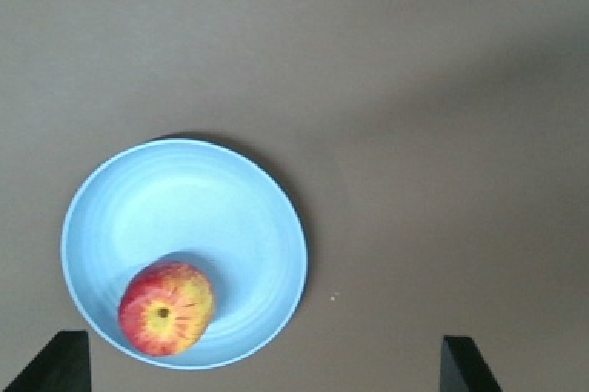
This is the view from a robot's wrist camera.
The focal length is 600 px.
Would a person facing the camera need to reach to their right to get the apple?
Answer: yes
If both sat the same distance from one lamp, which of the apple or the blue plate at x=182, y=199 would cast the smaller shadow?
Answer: the apple
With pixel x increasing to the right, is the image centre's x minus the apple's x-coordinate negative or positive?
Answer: positive
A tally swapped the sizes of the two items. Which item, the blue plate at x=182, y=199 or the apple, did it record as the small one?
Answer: the blue plate
